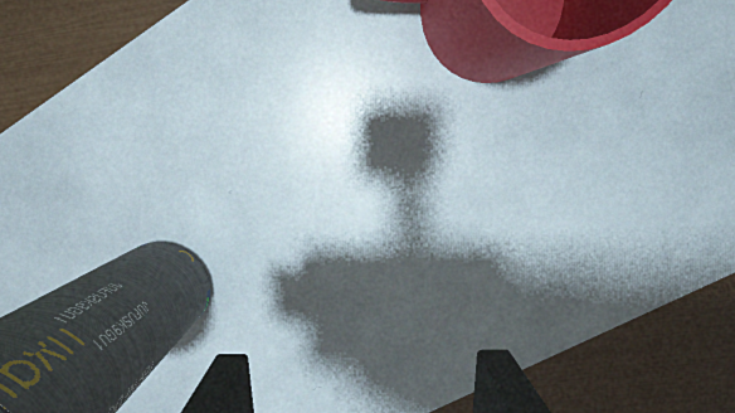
I want to know the distance between the gripper fingertips and the can at pixel (62,375). [centimetres] Roughly is fine. Digits only.
Answer: 9
My fingers vs point (420,215): how far apart, left to right, in centimetres? Roughly is fine.
Answer: 3 to the right
does the gripper's pointing line pass within 1 centimetre of point (363,215)
Answer: Nope.
